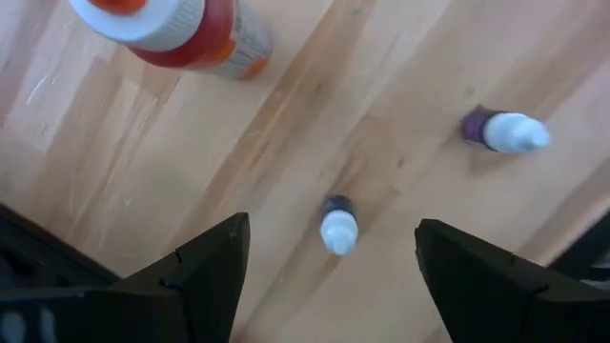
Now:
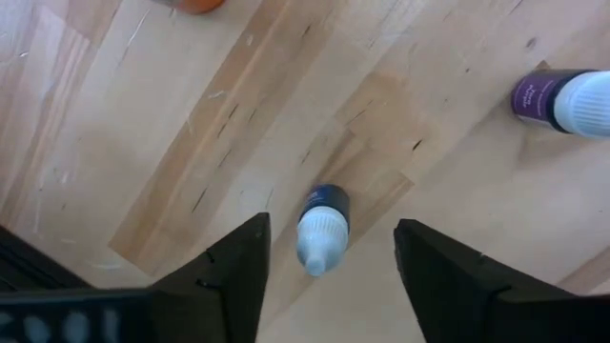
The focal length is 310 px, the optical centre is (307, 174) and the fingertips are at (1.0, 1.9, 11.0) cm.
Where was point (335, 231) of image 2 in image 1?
[350, 227]
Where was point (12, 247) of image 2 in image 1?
[82, 261]
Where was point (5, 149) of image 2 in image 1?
[84, 180]
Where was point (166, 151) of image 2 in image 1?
[213, 176]
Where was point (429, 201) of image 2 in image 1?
[413, 204]
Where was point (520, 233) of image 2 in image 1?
[479, 224]
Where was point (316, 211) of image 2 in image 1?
[335, 212]
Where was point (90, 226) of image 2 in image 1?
[146, 239]
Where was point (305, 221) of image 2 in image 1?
[327, 221]
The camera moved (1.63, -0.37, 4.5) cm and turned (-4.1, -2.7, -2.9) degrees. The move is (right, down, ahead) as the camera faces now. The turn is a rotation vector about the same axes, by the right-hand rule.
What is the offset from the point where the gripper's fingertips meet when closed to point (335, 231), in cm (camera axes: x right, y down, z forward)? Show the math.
Match in image 1: (350, 227)
Lens distortion: small
Without the rotation = (350, 227) rotated by (4.1, 2.7, 2.9) degrees = (362, 207)
Shift in x = 362 - 335 = 27 px
Pixels from centre = 362 - 307 = 55 px
Depth = (focal length · move right - pixels from centre · move ahead) / shift = (310 · 1.63 - 55 · 4.5) / 27 = (505.3 - 247.5) / 27 = 257.8 / 27 = 9.5 cm
Right of the camera = (x - centre x) · depth / focal length = (335 - 307) · 9.5 / 310 = 0.9 cm
Down from the camera = (y - centre y) · depth / focal length = (231 - 174) · 9.5 / 310 = 1.7 cm
From the fingertips = (right, down, depth) - fingertips = (0.9, 1.7, 9.5) - (1.0, 1.9, 11.0) = (-0.1, -0.2, -1.5) cm
Between the fingers? yes
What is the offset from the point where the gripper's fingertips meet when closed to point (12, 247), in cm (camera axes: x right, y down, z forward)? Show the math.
Match in image 1: (82, 261)
Lens distortion: small
Without the rotation = (82, 261) rotated by (4.1, 2.7, 2.9) degrees = (104, 225)
Shift in x = 104 - 12 = 92 px
Pixels from centre = 104 - 307 = -203 px
Depth = (focal length · move right - pixels from centre · move ahead) / shift = (310 · 1.63 - (-203) · 4.5) / 92 = (505.3 - (-913.5)) / 92 = 1418.8 / 92 = 15.4 cm
Right of the camera ≈ -14.8 cm
Down from the camera ≈ 3.7 cm
From the fingertips = (right, down, depth) - fingertips = (-14.8, 3.7, 15.4) - (1.0, 1.9, 11.0) = (-15.8, 1.8, 4.4) cm
Between the fingers? no
